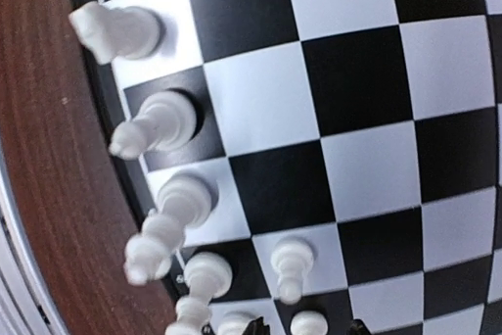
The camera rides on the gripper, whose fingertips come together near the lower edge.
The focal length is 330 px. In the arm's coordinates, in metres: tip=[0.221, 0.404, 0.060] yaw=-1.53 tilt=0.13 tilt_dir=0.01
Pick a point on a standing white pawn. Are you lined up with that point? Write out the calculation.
Standing white pawn: pixel (309, 325)
Where the gripper would land: (306, 283)
Error right in the image ≈ 0.001 m
Error up in the image ≈ -0.025 m
Image right, in the arm's axes = (cos(yaw), sin(yaw)) = (cos(-1.53), sin(-1.53)) = (0.041, -0.999)
Image up, in the arm's axes = (-sin(yaw), cos(yaw)) = (0.999, 0.041)
Move = error right × image right + error up × image up = 0.001 × (0.041, -0.999) + (-0.025) × (0.999, 0.041) = (-0.025, -0.002) m
Goal = tip + move = (0.221, 0.404) + (-0.025, -0.002) = (0.196, 0.402) m
Length of the move = √((-0.025)² + (-0.002)²) = 0.025 m
Lined up (within 0.02 m)? 0.025 ≥ 0.02, so no
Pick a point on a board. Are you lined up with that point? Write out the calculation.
Board: pixel (453, 119)
Where the gripper would land: (306, 283)
Error right in the image ≈ 0.051 m
Error up in the image ≈ 0.060 m
Image right, in the arm's axes = (cos(yaw), sin(yaw)) = (cos(-1.53), sin(-1.53)) = (0.041, -0.999)
Image up, in the arm's axes = (-sin(yaw), cos(yaw)) = (0.999, 0.041)
Move = error right × image right + error up × image up = 0.051 × (0.041, -0.999) + 0.060 × (0.999, 0.041) = (0.062, -0.048) m
Goal = tip + move = (0.221, 0.404) + (0.062, -0.048) = (0.283, 0.356) m
Length of the move = √(0.062² + (-0.048)²) = 0.078 m
Lined up (within 0.02 m)? 0.078 ≥ 0.02, so no
